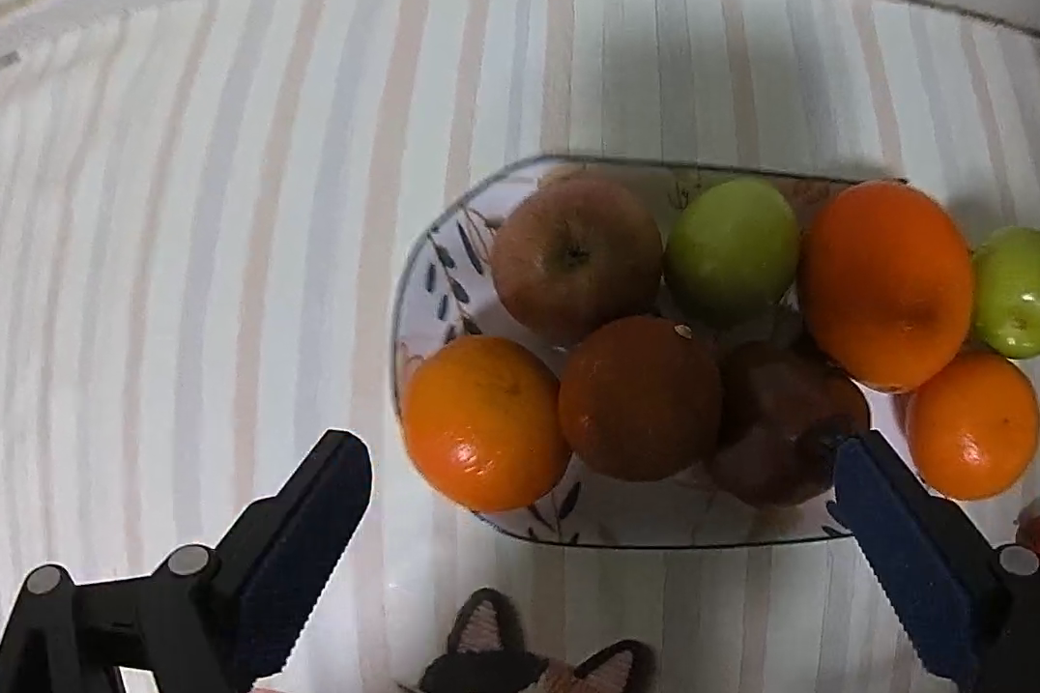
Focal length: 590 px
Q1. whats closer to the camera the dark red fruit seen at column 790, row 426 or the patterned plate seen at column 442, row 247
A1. Looks like the dark red fruit.

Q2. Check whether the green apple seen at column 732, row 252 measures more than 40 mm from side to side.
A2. Yes

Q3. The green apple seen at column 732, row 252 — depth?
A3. Depth: 214 mm.

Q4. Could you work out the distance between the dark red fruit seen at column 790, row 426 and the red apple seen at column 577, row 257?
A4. 91 mm or so.

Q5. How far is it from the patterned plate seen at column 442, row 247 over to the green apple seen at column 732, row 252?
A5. That's roughly 117 mm.

